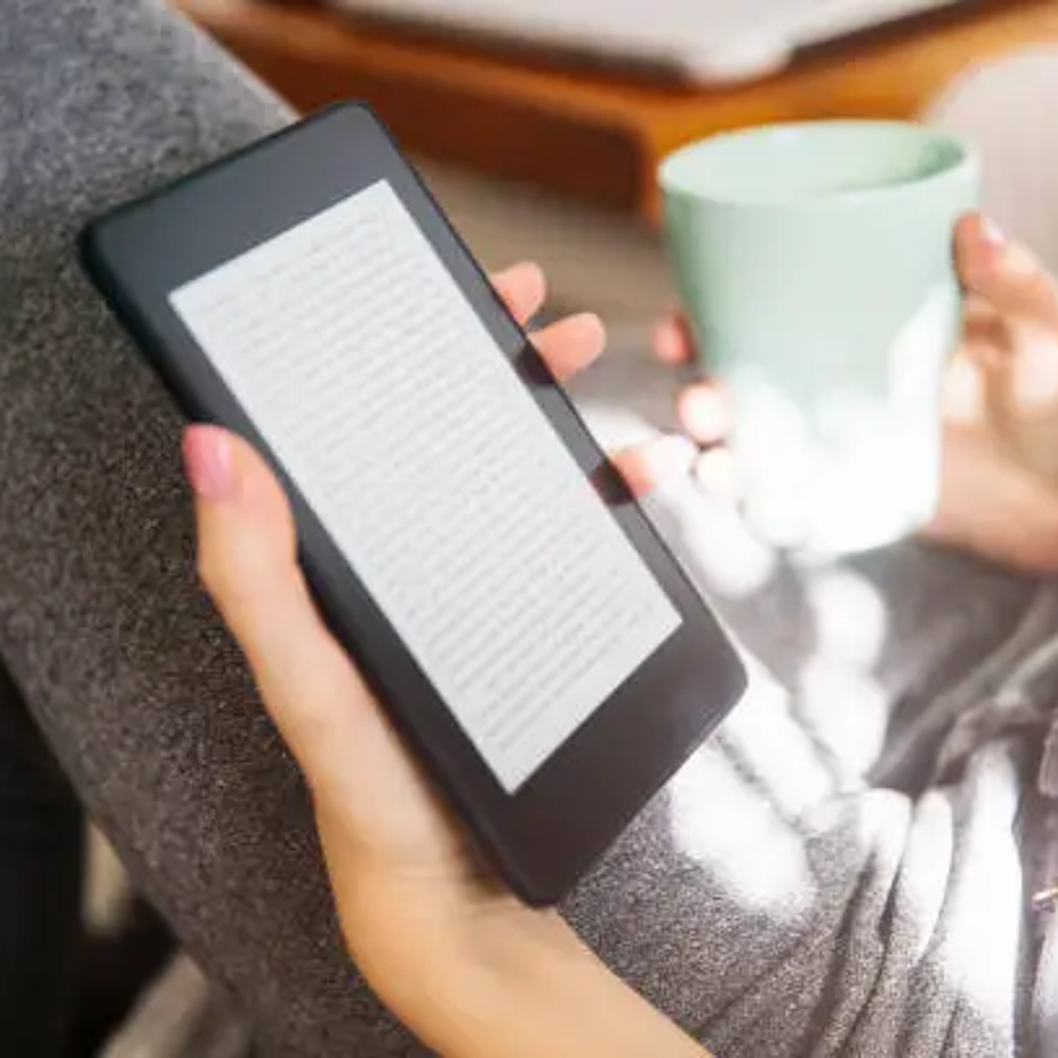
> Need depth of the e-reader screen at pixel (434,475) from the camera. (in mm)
Measured from the camera, the e-reader screen at pixel (434,475) is 558 mm away.
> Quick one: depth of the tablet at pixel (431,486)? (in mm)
The tablet at pixel (431,486) has a depth from the camera of 556 mm.
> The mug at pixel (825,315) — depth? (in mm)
The camera sees the mug at pixel (825,315) at a depth of 620 mm.
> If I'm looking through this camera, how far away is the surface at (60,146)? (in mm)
The surface at (60,146) is at a depth of 602 mm.
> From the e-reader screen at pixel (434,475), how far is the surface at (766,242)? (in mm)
The e-reader screen at pixel (434,475) and the surface at (766,242) sit about 105 mm from each other.
